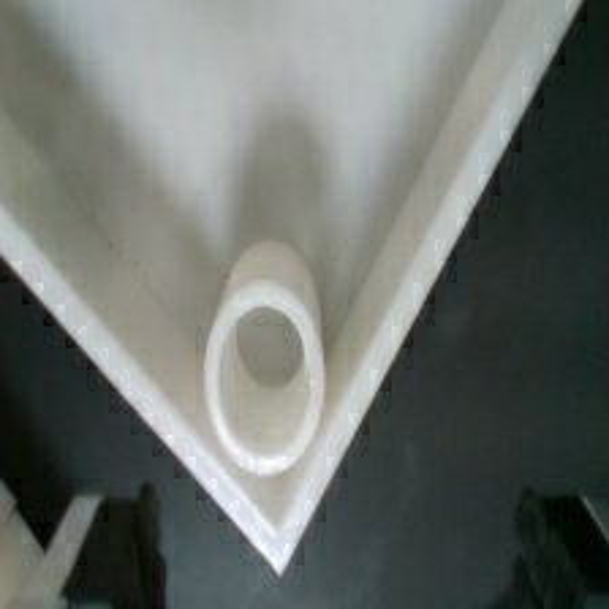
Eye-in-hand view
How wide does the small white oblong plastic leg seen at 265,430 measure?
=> 3.0 centimetres
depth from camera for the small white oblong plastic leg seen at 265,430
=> 12.4 centimetres
